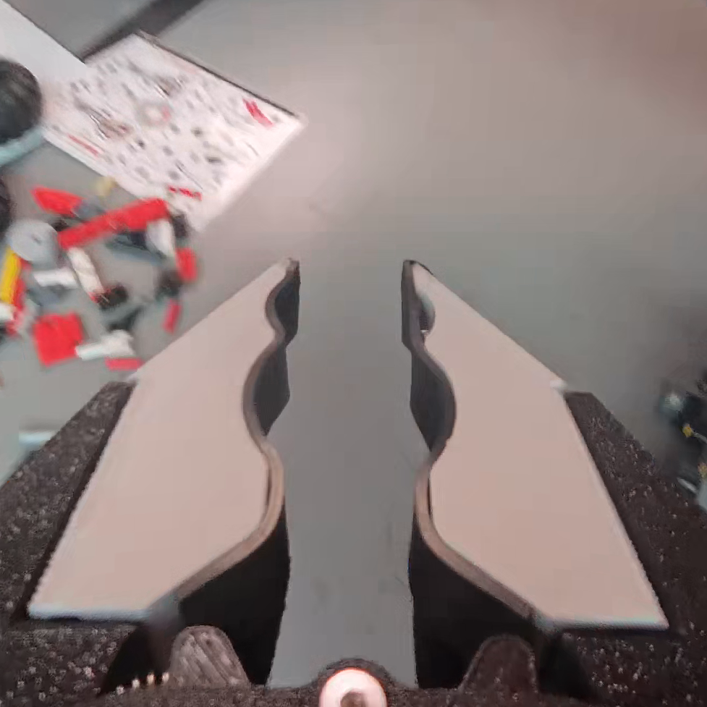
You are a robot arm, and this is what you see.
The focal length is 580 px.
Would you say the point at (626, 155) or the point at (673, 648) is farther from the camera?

The point at (626, 155)

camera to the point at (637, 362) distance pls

~29 cm

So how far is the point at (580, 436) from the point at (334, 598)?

~17 cm

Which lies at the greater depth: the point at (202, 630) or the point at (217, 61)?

The point at (217, 61)

